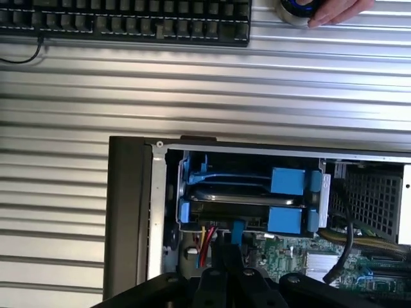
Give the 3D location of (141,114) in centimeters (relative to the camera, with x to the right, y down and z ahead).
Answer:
(-9.3, -6.1, 37.1)

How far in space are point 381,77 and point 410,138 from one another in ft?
0.318

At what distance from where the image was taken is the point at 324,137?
1.198 feet

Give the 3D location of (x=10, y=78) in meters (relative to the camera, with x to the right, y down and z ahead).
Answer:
(-0.291, -0.117, 0.374)

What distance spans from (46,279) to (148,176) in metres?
0.321

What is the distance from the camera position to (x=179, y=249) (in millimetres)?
268

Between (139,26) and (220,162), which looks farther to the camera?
(139,26)

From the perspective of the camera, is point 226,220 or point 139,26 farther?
point 139,26

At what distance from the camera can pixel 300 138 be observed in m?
0.366

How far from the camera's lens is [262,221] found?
0.706 feet

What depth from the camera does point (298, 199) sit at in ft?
0.717

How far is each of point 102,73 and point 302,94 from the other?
0.292 meters

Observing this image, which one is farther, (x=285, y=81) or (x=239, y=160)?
(x=285, y=81)

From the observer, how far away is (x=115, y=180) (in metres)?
0.196

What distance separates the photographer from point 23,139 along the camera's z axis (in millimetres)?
377

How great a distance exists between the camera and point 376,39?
1.177 feet

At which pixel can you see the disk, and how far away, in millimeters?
[237,201], 213 millimeters

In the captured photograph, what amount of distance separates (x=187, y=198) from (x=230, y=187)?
1.72 inches
